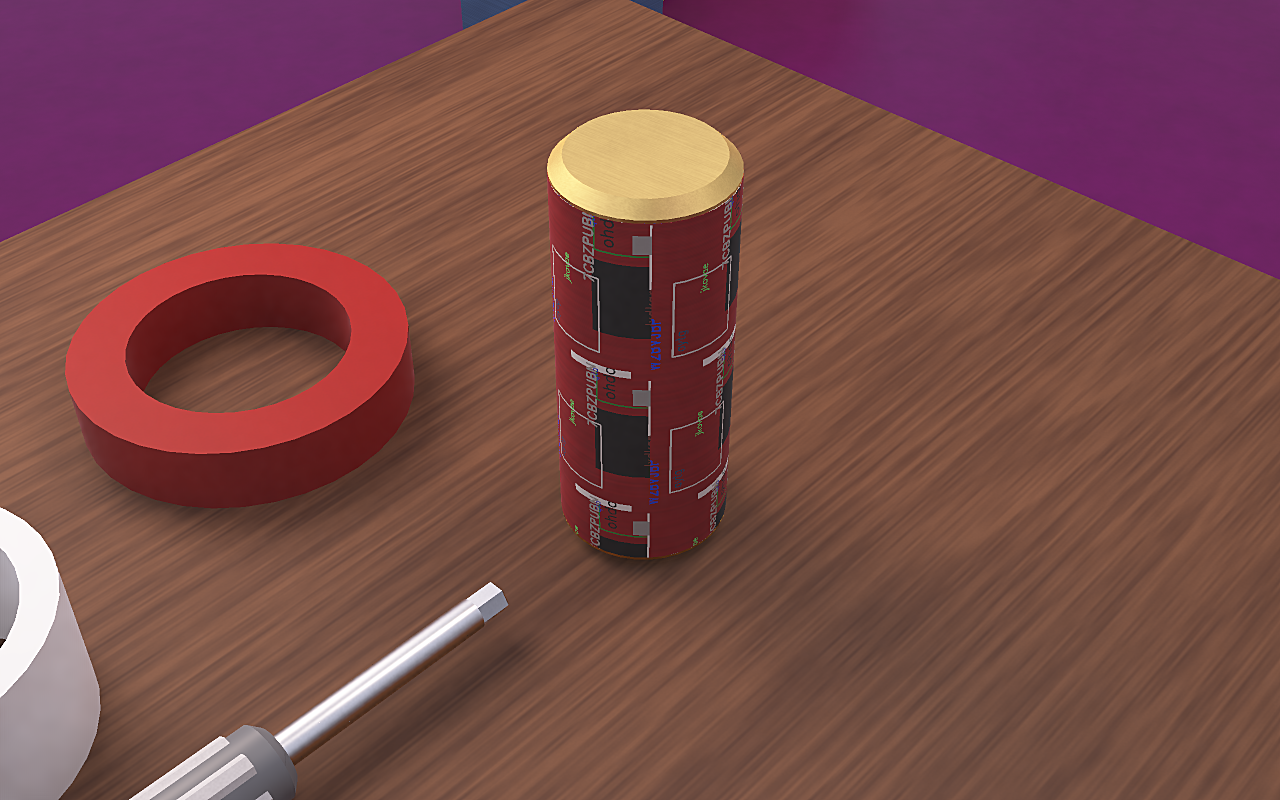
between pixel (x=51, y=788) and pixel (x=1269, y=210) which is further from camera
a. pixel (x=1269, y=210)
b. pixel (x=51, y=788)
a
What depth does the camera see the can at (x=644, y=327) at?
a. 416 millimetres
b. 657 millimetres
a
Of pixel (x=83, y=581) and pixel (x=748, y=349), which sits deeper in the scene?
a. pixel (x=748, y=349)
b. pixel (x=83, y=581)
a
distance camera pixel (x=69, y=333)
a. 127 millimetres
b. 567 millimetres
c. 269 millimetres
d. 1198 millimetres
b
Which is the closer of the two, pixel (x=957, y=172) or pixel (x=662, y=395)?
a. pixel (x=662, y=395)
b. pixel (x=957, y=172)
a
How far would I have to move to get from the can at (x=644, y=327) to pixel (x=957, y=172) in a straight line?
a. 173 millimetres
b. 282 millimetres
b
